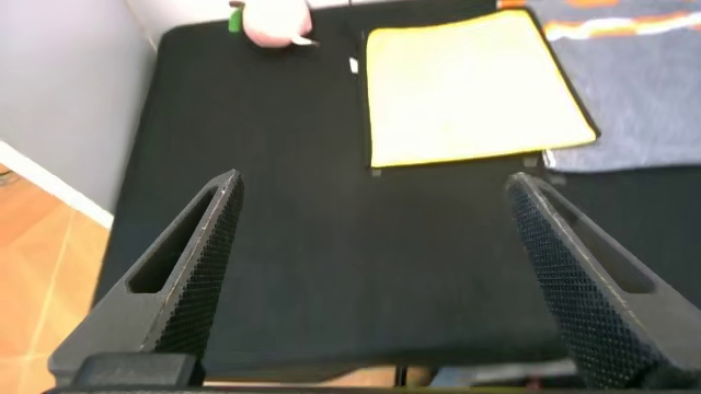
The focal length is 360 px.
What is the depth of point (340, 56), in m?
0.59
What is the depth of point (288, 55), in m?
0.60
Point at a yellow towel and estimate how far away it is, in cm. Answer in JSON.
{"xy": [471, 99], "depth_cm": 50.9}
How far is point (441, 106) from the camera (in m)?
0.51
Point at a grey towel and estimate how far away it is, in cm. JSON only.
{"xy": [633, 72], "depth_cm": 51.2}
